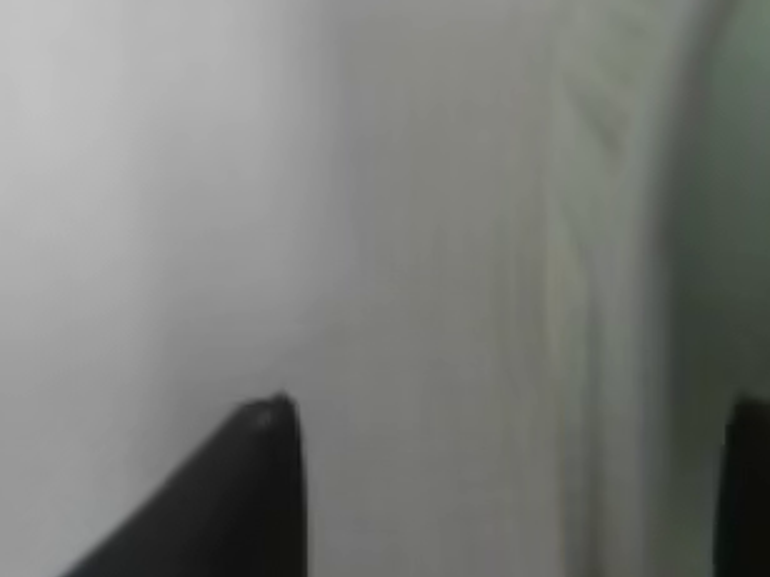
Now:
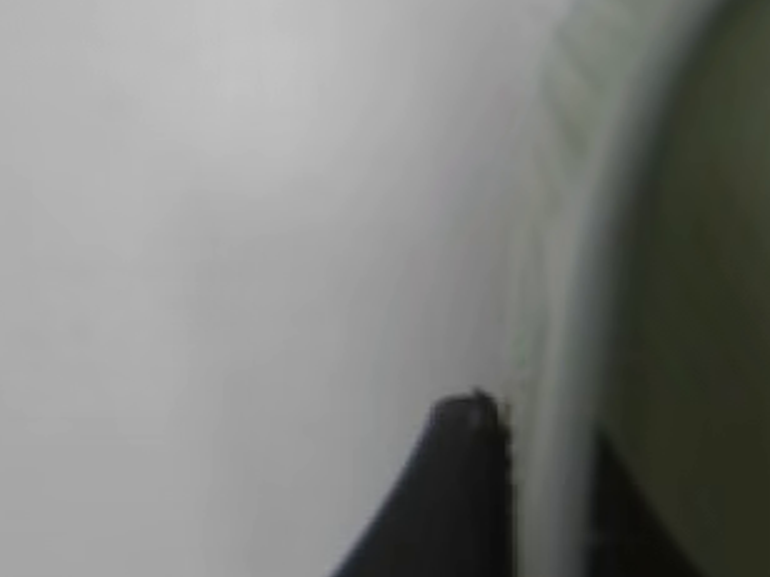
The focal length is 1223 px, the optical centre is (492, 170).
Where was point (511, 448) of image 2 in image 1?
on the gripper
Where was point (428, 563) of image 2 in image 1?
on the gripper
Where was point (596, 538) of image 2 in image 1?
on the gripper
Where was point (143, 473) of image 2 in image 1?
out of view
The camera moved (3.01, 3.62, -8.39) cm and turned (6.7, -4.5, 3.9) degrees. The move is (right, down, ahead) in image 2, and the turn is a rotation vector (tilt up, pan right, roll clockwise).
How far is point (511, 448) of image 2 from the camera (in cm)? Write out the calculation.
In image 1: it moves with the camera, so can't triangulate
Depth ≈ 10.7 cm
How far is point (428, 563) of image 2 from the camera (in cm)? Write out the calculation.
In image 1: it moves with the camera, so can't triangulate
Depth ≈ 8.7 cm
